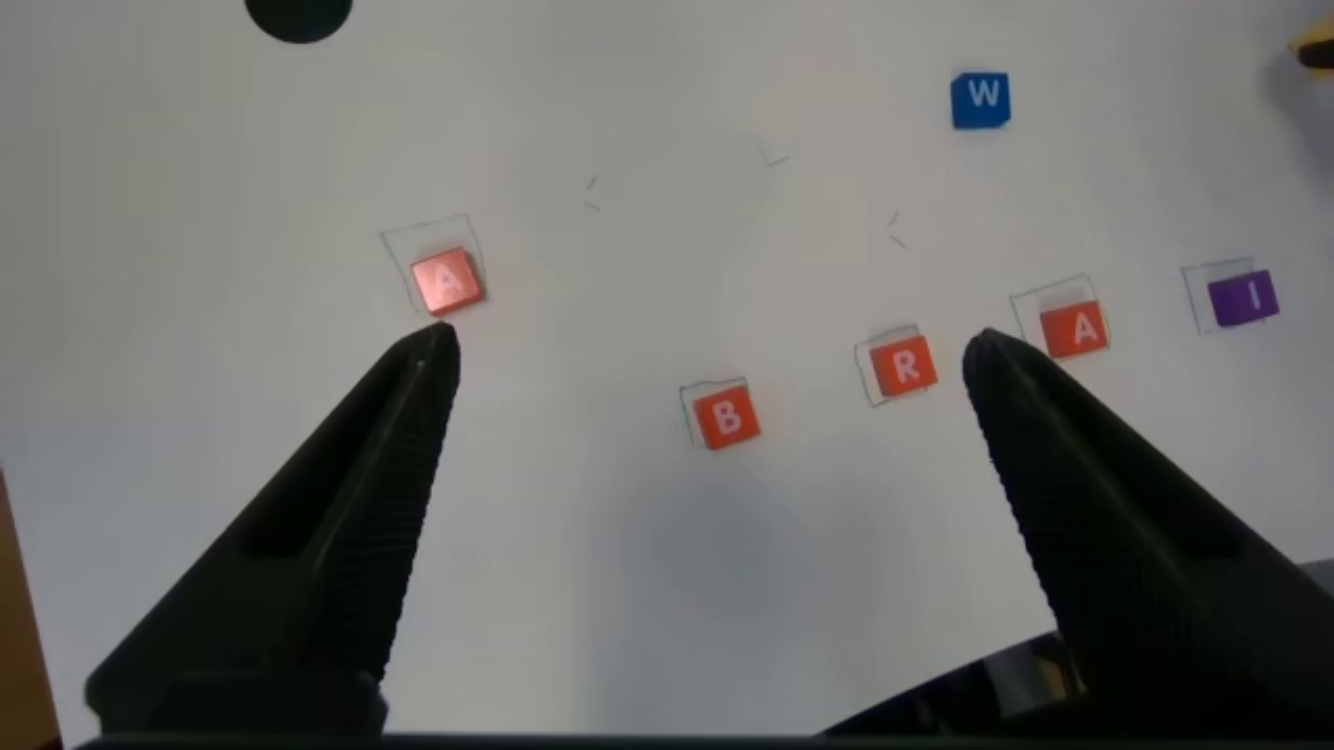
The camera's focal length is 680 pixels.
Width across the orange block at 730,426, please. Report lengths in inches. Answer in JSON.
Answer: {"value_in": 1.2}
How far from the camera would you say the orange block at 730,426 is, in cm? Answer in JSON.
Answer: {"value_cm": 37.9}
